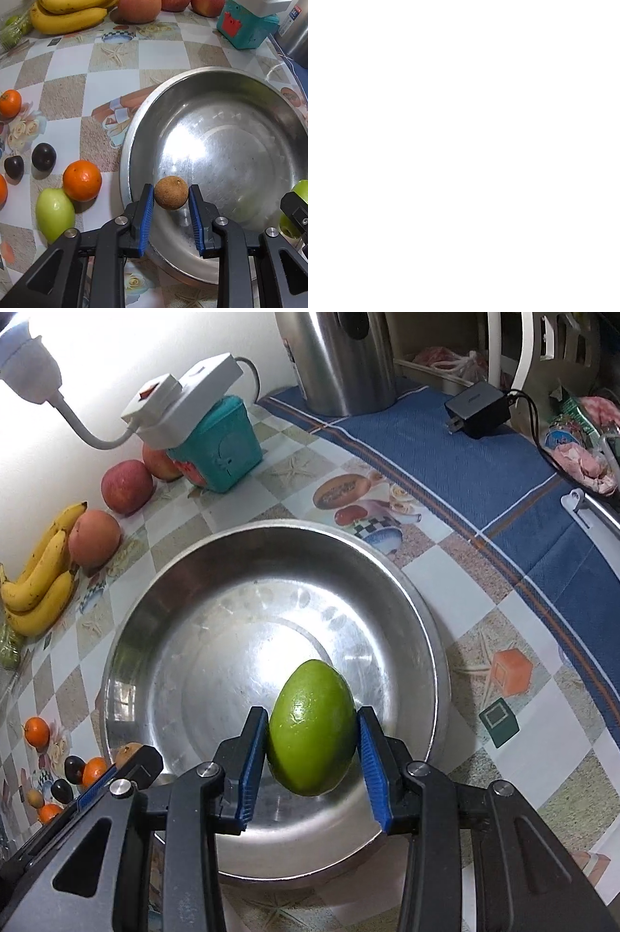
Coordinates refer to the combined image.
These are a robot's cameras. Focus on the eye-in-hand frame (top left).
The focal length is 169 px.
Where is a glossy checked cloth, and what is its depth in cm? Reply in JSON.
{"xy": [111, 60], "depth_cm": 19.3}
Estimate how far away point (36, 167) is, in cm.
12.9
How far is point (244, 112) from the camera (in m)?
0.196
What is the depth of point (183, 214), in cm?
15.2
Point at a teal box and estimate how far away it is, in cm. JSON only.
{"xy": [244, 24], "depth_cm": 19.4}
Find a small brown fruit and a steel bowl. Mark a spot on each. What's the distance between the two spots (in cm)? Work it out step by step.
Small brown fruit: pixel (171, 192), depth ≈ 11.6 cm
Steel bowl: pixel (221, 82), depth ≈ 18.0 cm
Gap in the image plane ≈ 12.0 cm
Depth gap = 18.0 - 11.6 = 6.4 cm
Total distance = √(gap in the image plane² + depth gap²) = √(12.0² + 6.4²) = 13.6 cm
